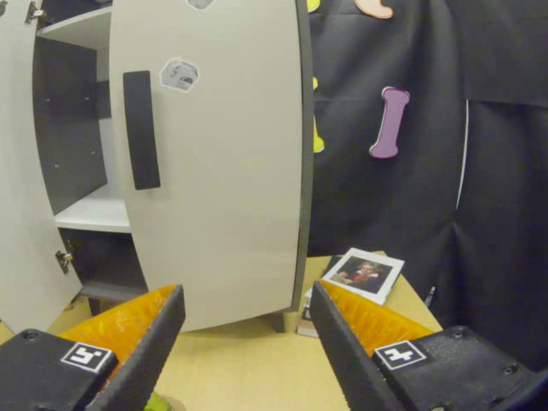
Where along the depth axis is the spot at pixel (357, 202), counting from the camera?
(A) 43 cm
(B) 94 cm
(A) 43 cm
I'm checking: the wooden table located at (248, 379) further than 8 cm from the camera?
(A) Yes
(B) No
(A) Yes
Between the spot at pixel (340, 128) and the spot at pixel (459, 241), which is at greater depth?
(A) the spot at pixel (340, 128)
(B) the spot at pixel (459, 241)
(B) the spot at pixel (459, 241)
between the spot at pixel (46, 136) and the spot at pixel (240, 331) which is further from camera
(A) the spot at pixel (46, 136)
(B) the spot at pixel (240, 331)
(B) the spot at pixel (240, 331)
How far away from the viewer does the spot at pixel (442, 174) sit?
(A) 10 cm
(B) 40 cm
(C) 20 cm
(B) 40 cm
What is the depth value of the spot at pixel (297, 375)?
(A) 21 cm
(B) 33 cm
(A) 21 cm
